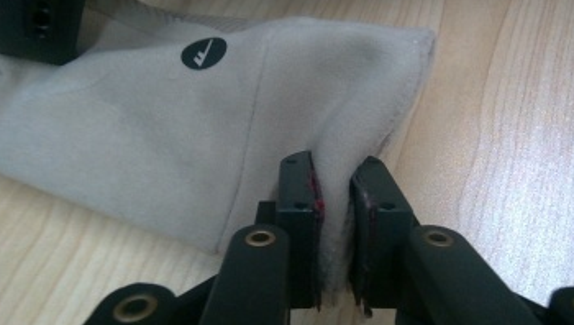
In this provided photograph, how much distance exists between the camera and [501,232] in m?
0.102

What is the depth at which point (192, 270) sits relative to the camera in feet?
0.354

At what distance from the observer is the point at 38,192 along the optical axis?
138mm

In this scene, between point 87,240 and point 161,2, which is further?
point 161,2

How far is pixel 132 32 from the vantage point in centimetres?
16.5

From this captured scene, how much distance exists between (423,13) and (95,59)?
132 millimetres

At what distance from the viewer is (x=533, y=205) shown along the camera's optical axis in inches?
4.05

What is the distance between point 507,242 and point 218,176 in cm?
8.9

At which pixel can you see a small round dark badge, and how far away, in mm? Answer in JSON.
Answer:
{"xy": [204, 53], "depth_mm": 139}

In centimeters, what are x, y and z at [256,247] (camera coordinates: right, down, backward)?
(-0.6, 1.6, -6.9)

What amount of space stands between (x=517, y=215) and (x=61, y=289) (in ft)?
0.497

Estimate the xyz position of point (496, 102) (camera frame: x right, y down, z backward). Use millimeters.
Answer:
(71, -20, -119)

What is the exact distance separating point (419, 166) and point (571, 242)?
0.152 feet

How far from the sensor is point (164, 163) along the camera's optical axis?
12.5cm

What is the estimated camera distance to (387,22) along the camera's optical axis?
143mm

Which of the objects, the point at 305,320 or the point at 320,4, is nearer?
the point at 305,320

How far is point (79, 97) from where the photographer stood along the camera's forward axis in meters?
0.141

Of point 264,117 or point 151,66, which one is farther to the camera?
point 151,66
